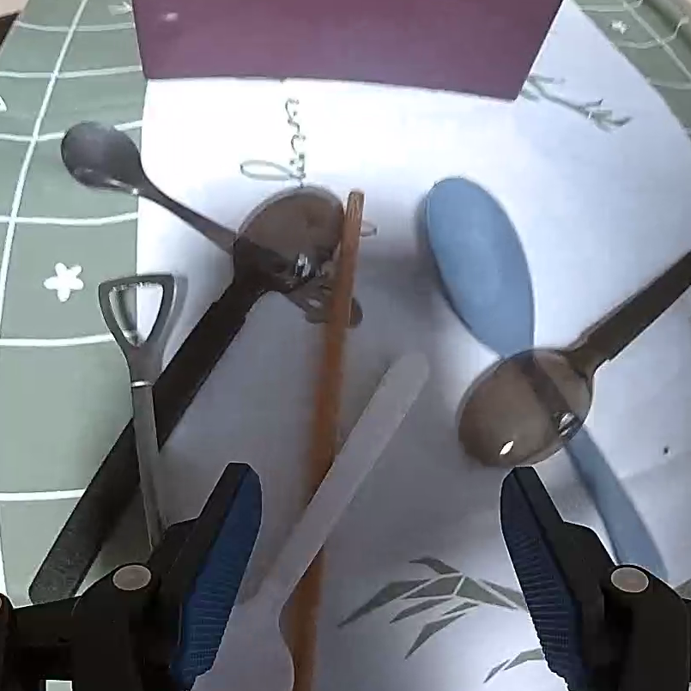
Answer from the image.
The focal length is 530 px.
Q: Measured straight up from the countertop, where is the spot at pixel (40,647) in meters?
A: 0.063
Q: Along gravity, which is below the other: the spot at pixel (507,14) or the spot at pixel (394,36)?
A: spot at pixel (394,36)
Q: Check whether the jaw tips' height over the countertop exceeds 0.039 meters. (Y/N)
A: N
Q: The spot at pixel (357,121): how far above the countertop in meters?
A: 0.000
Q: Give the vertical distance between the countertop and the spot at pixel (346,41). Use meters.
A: 0.024
